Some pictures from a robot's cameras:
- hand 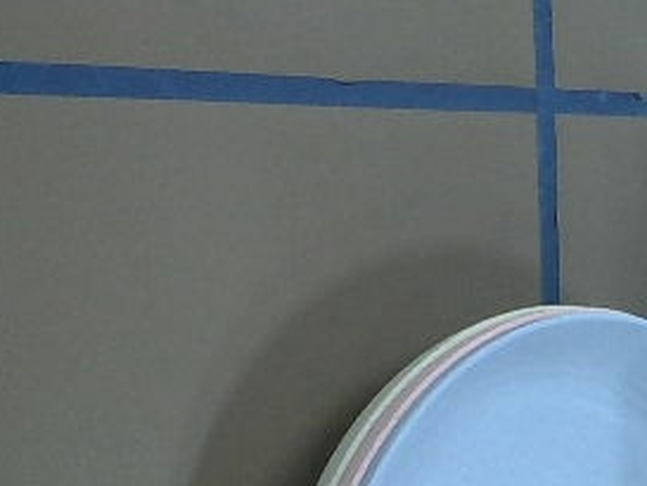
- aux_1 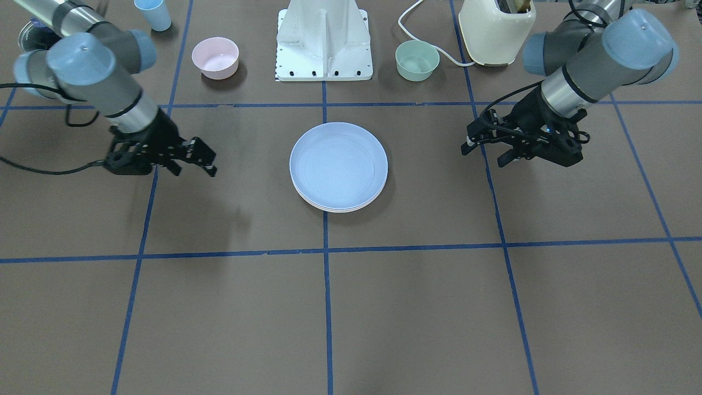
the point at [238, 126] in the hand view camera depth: 14.2 inches
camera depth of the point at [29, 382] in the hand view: 12.6 inches
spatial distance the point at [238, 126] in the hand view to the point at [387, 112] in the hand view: 2.4 inches
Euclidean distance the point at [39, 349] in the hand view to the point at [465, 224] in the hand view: 6.6 inches
